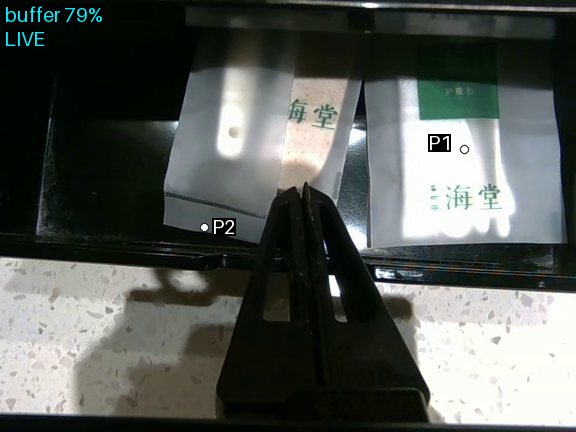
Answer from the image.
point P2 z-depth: 5.7 inches
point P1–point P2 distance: 3.8 inches
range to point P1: 5.4 inches
